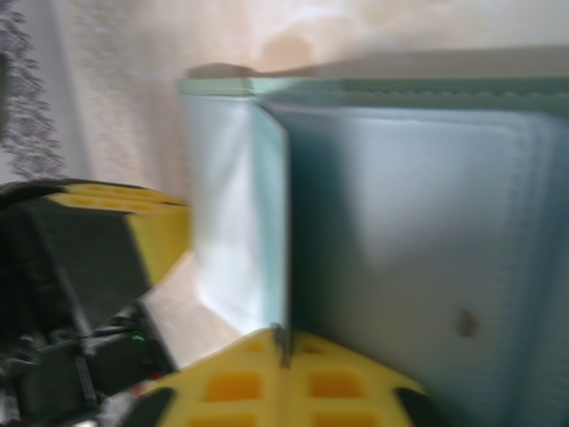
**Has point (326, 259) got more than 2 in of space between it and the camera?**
Yes.

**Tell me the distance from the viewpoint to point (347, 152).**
2.9 in.

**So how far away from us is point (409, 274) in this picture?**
2.6 in.

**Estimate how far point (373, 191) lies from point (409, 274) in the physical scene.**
0.7 in.

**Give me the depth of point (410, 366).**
2.8 in.

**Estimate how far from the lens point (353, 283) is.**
3.1 in.

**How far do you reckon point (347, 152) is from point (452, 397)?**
2.0 in.

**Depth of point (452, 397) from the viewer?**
2.6 in.

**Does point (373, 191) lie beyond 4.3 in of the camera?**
No.

